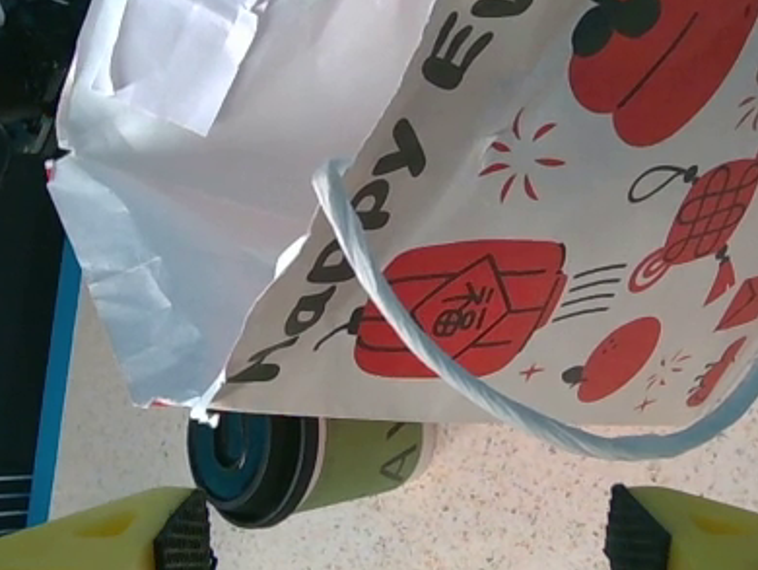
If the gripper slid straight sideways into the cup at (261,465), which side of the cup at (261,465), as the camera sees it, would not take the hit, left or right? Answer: left
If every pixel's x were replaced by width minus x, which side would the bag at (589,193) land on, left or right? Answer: left
